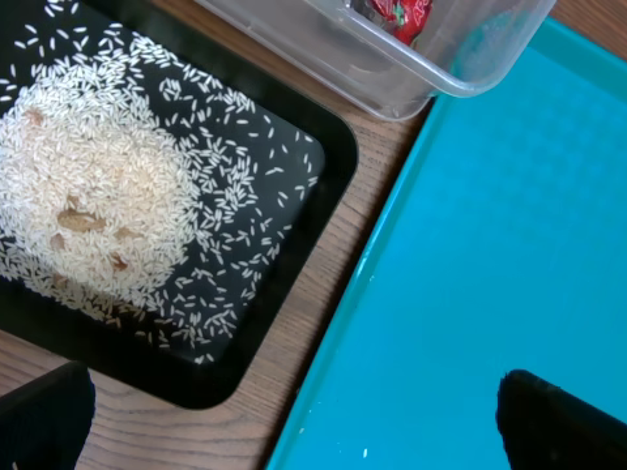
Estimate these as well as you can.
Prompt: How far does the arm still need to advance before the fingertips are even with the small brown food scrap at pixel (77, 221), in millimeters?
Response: 159 mm.

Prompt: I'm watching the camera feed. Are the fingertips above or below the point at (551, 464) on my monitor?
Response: Above.

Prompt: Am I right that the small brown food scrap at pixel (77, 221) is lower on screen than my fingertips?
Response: No.

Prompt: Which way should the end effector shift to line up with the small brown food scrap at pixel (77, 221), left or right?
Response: Left.

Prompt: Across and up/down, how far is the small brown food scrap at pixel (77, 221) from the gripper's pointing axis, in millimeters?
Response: 131 mm left, then 31 mm down.

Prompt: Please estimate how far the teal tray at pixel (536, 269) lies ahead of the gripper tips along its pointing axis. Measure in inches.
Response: 7 in.

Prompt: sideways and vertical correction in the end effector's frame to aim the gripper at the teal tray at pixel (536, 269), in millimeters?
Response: 170 mm right, then 82 mm down.

